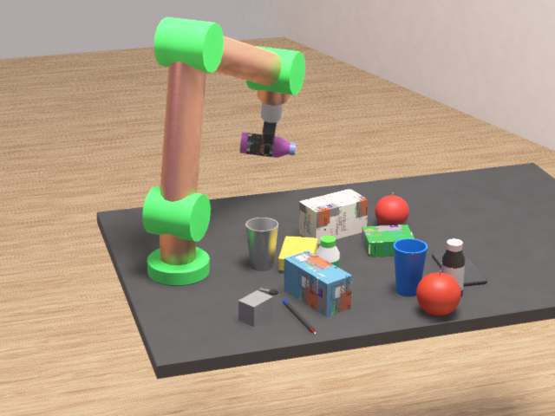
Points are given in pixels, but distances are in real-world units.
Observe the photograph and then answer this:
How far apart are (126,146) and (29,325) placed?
5.350 ft

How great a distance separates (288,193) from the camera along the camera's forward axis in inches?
110.76

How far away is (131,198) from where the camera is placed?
15.871 ft

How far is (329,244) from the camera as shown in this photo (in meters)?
2.345

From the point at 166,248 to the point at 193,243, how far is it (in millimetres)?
57

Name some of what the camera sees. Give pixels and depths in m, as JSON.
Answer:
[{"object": "box", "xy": [317, 283], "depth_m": 2.267}, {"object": "block", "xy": [255, 308], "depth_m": 2.224}]

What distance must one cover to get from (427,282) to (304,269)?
0.768 feet

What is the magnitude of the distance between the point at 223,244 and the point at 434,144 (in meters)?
2.998

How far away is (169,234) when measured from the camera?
2.366 metres

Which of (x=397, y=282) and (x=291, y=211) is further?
(x=291, y=211)

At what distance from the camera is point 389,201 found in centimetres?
261.0

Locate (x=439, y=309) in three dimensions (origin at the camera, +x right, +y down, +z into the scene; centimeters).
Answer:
(30.3, 19.1, 224.6)

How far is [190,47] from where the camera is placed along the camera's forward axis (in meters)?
2.265

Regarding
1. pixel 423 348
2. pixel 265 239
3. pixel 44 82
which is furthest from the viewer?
pixel 44 82

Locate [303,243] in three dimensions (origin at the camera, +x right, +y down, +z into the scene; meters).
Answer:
(0.053, 0.073, 2.486)

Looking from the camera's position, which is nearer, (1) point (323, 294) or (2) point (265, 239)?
(1) point (323, 294)

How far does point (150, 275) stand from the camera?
7.893 ft

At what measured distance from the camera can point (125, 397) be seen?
3.509 meters
